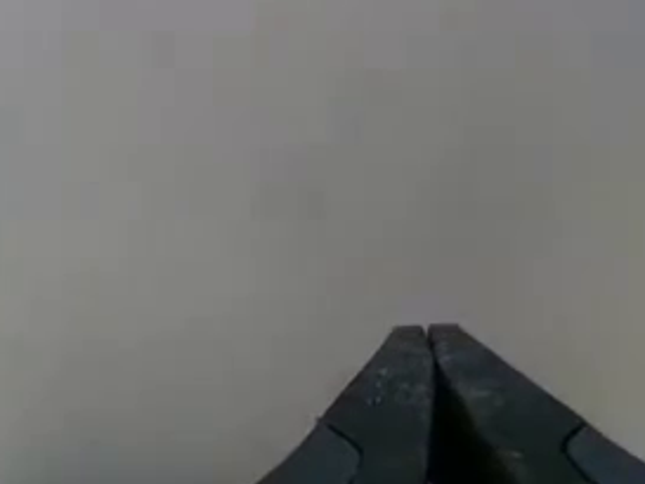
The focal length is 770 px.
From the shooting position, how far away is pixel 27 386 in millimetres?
142

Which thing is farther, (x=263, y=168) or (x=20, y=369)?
(x=20, y=369)

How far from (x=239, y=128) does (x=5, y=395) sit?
0.232 feet

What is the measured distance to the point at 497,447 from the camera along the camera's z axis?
0.230 feet

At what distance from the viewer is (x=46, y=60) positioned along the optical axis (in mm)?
115

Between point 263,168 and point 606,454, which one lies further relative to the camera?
point 263,168

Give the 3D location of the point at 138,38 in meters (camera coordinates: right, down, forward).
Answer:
(-0.027, -0.030, 0.112)

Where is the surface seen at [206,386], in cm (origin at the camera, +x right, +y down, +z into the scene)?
(-2.1, 2.6, 13.8)

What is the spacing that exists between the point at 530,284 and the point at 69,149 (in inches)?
3.02

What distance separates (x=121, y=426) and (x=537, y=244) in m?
0.083

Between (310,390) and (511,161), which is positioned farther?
(310,390)

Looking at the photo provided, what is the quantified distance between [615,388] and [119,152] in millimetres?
92

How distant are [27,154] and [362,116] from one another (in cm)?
5.4

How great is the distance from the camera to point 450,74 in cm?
11.0

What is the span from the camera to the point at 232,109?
0.379 feet

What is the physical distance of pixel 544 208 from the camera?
11.8 cm

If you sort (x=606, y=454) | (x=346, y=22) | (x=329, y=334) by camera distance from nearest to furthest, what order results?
(x=606, y=454) → (x=346, y=22) → (x=329, y=334)

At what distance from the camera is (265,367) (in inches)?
5.33

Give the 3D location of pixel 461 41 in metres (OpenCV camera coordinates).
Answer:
(0.020, -0.028, 0.108)

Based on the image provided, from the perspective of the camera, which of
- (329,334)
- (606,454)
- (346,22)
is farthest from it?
(329,334)

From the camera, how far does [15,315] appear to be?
0.135 meters

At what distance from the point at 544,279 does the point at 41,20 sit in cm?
8.7

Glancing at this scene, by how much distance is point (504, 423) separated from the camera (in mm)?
74
